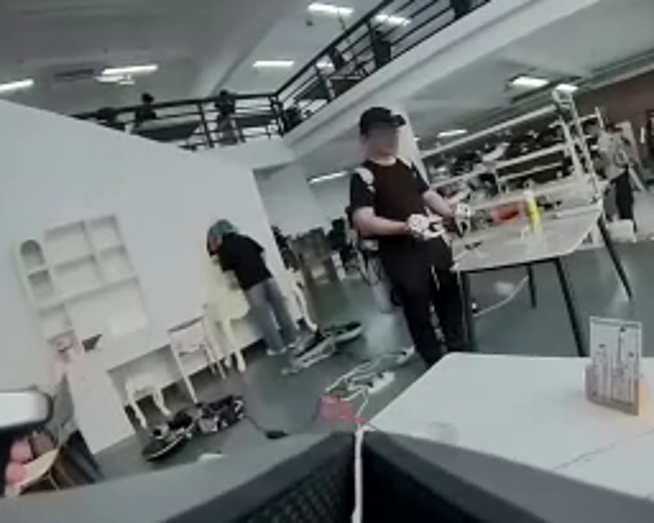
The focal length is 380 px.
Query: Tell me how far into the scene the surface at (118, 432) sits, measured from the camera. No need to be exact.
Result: approx. 10 ft
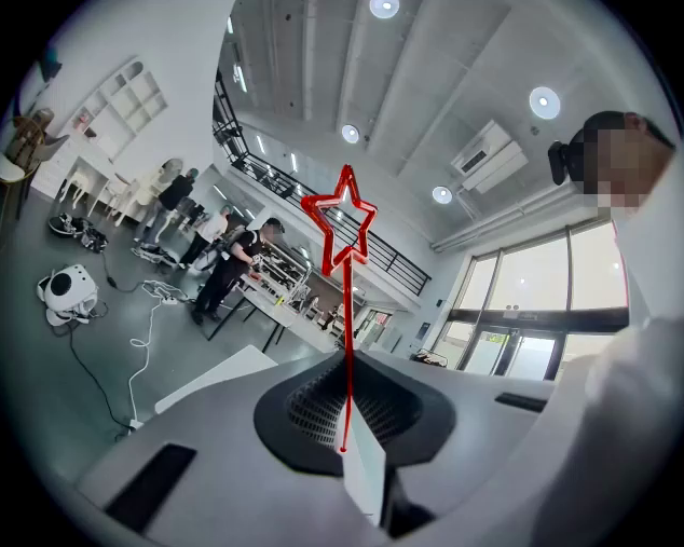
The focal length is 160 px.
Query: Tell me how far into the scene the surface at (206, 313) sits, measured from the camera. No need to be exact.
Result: approx. 6 ft
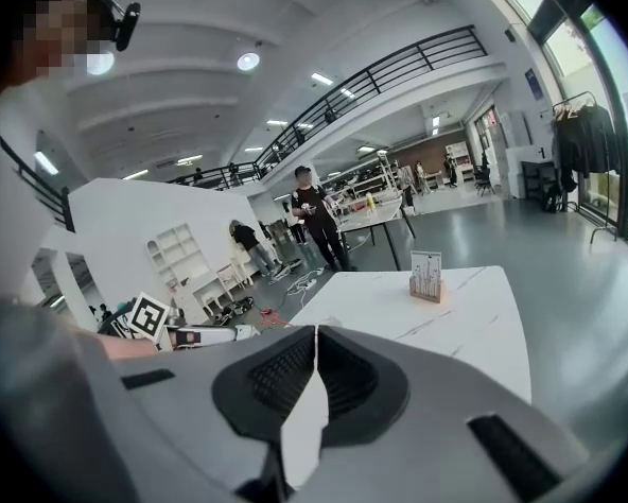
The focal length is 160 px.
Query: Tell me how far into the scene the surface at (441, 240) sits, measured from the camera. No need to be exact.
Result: approx. 6 ft
